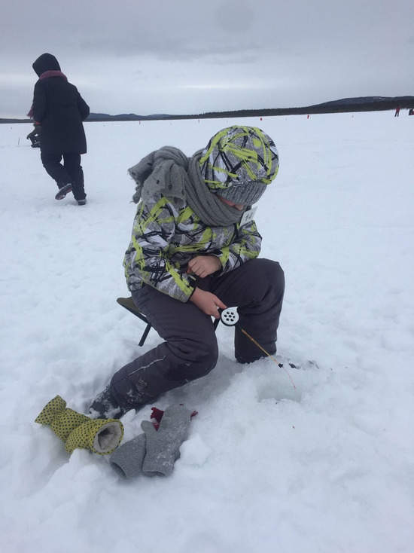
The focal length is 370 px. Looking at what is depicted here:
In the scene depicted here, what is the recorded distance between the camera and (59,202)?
6.15 meters

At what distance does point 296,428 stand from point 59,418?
112 centimetres

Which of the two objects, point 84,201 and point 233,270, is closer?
point 233,270

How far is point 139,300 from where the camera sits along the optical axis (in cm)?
198

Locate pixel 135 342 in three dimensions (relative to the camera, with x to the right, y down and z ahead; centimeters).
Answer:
(-49, 45, 249)

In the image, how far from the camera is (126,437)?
1759 millimetres

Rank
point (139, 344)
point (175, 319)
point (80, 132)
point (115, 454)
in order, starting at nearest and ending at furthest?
1. point (115, 454)
2. point (175, 319)
3. point (139, 344)
4. point (80, 132)

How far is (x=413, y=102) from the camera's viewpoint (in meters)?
59.2

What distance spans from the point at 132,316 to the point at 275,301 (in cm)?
119

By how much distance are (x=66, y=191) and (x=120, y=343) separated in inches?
161

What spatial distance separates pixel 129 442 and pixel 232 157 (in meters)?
1.36

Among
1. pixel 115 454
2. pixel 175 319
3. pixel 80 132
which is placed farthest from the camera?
pixel 80 132

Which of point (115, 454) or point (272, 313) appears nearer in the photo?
point (115, 454)

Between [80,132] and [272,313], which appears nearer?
[272,313]

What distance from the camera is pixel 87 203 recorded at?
616 centimetres

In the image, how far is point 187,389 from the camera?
2.11 metres

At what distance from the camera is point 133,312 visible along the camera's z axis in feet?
7.03

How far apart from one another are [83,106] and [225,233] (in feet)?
16.2

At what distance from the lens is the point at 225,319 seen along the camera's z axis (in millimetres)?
2008

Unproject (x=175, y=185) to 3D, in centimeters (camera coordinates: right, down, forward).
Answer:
(-15, -44, 176)

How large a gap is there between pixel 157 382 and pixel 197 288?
0.51 metres

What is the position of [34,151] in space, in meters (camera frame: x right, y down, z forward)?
(-6.22, -4.51, 13.23)

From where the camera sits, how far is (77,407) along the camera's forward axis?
1959mm
